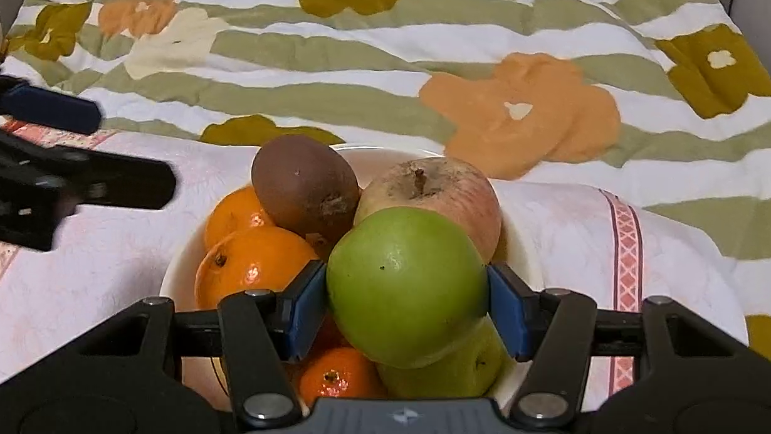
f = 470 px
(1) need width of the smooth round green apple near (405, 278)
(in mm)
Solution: 44 mm
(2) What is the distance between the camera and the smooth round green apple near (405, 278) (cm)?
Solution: 11.4 cm
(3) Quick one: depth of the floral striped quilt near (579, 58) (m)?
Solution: 0.653 m
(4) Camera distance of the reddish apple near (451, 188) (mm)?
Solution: 208 mm
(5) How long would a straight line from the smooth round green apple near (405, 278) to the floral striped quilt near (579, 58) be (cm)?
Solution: 62.8 cm
